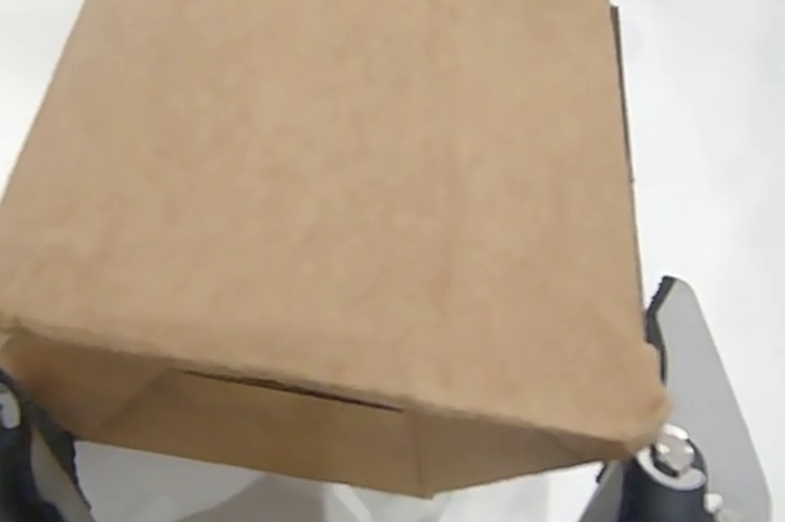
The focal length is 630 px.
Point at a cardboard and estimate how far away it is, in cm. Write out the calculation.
Position in the image: (319, 205)
Edges: (45, 101), (641, 332)
Span in pixels = sqrt((641 - 45)**2 + (332 - 101)**2) = 639 px
Real span ~ 8.1 cm
Depth = focal length * real span / span in pixels = 630 * 8.1 / 639 = 8.0 cm
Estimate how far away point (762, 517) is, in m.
0.081
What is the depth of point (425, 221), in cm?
7.9
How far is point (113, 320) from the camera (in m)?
0.063
